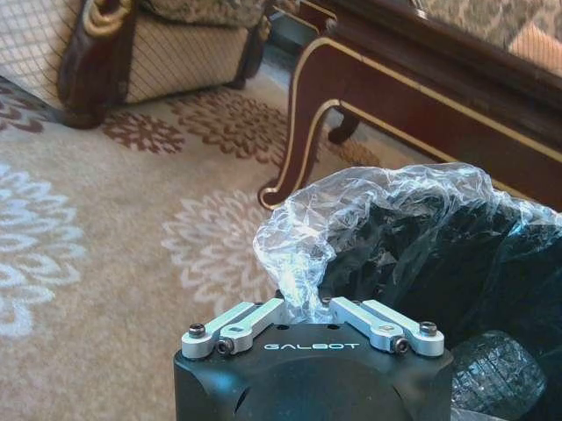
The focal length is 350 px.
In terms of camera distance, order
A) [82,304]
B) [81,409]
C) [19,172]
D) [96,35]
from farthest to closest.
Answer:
1. [96,35]
2. [19,172]
3. [82,304]
4. [81,409]

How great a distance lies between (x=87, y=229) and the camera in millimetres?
613

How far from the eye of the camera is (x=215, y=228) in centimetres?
74.9

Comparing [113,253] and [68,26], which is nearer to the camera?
[113,253]

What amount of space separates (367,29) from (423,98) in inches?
6.49

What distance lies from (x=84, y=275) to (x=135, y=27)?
2.022 ft

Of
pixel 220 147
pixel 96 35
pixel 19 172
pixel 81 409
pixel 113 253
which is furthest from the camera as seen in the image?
pixel 220 147

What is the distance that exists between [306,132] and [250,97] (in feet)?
2.77

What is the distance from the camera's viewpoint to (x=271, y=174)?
3.413 ft

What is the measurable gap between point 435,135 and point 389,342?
620 millimetres

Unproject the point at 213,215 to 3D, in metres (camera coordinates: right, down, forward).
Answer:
(-0.154, 0.000, 0.782)

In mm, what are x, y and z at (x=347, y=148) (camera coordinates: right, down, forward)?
(278, -286, 1477)

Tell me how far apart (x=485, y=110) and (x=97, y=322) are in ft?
2.39

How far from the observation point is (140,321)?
515 millimetres

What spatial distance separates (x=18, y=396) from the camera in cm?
39.0

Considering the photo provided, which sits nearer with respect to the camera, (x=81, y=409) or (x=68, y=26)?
(x=81, y=409)

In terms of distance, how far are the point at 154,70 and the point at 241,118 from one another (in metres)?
0.39

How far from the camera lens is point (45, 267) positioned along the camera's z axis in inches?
20.62

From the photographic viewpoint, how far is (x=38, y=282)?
501 mm

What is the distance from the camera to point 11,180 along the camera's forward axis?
25.04 inches

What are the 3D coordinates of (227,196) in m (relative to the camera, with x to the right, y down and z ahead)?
(-0.135, -0.048, 0.864)

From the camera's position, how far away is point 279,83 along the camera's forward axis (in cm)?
188.6

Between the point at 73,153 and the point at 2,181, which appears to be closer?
the point at 2,181
